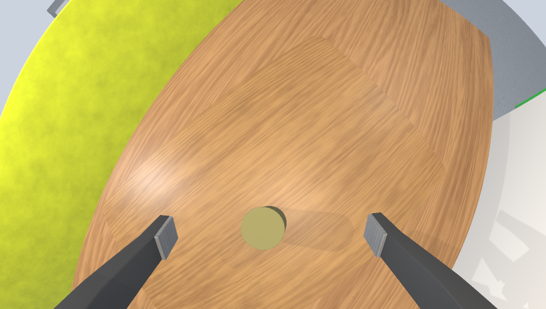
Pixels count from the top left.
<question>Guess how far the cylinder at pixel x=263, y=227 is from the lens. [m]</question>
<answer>0.177 meters</answer>
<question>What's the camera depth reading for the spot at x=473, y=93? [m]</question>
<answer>0.242 meters</answer>
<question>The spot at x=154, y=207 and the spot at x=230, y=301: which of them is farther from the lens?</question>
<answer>The spot at x=154, y=207</answer>
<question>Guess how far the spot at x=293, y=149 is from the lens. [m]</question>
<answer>0.248 meters</answer>
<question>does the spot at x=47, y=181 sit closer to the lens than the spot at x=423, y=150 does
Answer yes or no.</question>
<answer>No</answer>
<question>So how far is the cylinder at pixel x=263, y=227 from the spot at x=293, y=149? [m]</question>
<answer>0.105 meters</answer>
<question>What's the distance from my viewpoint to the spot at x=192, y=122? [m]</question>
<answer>0.269 meters</answer>
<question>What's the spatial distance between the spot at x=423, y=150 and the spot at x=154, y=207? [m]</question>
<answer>0.364 meters</answer>
